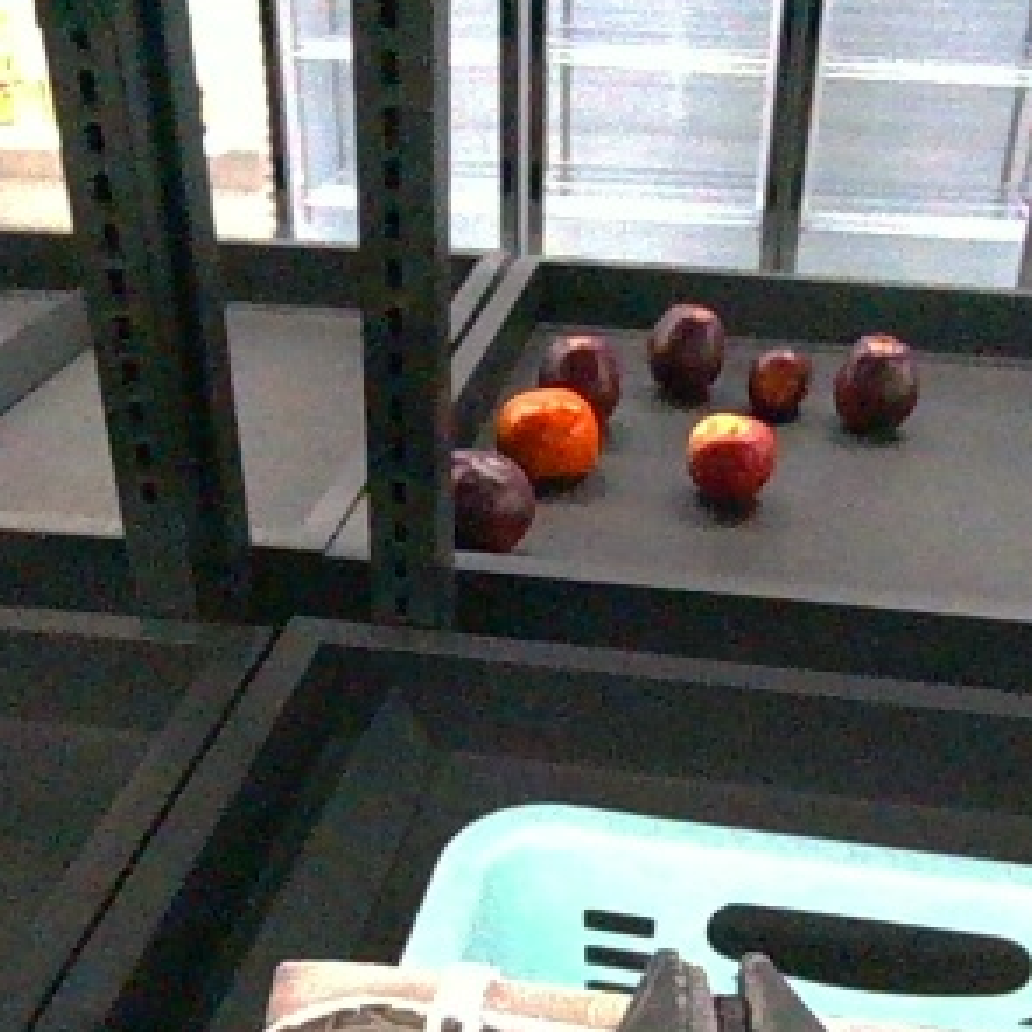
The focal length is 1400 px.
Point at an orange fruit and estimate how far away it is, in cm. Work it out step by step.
Location: (547, 428)
Edge pixels: (498, 437), (599, 437)
Size in the image = 599 - 498 = 101 px
Actual size ≈ 8.8 cm
Distance from the camera = focal length × actual size / size in the image = 1400 × 8.8 / 101 = 122.0 cm
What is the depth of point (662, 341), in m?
1.446
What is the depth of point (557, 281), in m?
1.580
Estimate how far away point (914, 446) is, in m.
1.326
